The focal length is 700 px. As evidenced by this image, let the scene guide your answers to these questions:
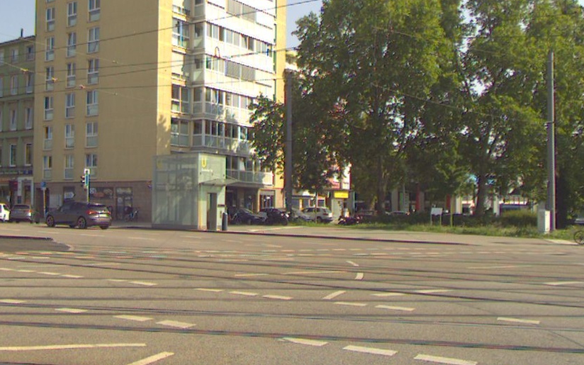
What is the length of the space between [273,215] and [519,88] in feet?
63.9

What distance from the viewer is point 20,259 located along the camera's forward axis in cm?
1561

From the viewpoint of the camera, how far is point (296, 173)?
169ft

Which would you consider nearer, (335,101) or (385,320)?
(385,320)

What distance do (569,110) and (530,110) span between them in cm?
411

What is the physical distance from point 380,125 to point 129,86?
74.9 ft

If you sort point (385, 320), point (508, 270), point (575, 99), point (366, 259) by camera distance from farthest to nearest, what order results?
point (575, 99) → point (366, 259) → point (508, 270) → point (385, 320)

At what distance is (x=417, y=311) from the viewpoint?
999cm

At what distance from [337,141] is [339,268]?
4394cm

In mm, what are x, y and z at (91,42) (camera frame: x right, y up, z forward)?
(-17625, 11970, 59853)

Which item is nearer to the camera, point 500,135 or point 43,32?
point 500,135

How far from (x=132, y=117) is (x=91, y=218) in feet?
74.7

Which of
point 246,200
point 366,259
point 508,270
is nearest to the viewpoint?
point 508,270

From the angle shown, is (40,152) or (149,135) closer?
(149,135)

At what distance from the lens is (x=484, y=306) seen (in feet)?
35.0

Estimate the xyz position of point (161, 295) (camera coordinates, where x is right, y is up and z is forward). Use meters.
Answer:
(-1.96, -1.64, 10.34)

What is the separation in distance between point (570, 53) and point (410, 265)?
43.0 m

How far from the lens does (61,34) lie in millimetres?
61320

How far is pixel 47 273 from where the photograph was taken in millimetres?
12829

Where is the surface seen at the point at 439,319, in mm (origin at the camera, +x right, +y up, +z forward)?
(1771, -1636, 9257)

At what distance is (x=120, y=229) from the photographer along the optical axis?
30191 mm

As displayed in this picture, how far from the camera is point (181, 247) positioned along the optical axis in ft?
69.5

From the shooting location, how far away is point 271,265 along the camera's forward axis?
15948 millimetres
